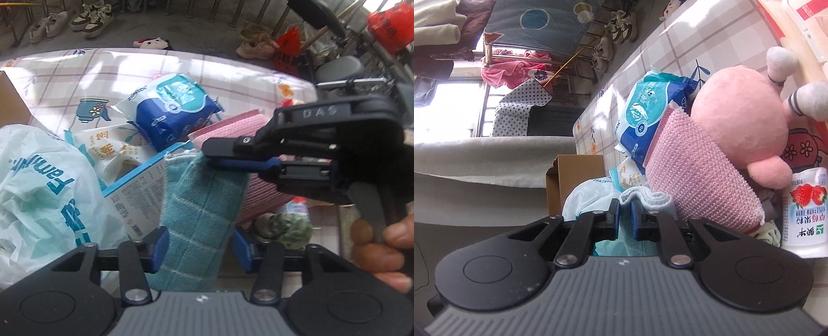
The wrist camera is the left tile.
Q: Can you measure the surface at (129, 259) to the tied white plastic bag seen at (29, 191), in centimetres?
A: 11.6
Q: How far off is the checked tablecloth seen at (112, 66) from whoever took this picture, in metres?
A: 0.340
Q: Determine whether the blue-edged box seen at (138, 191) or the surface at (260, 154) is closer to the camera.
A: surface at (260, 154)
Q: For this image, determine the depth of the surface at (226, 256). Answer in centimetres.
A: 26.3
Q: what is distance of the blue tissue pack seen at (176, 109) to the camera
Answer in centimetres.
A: 26.3
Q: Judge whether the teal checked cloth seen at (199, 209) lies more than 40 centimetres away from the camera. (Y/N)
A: N
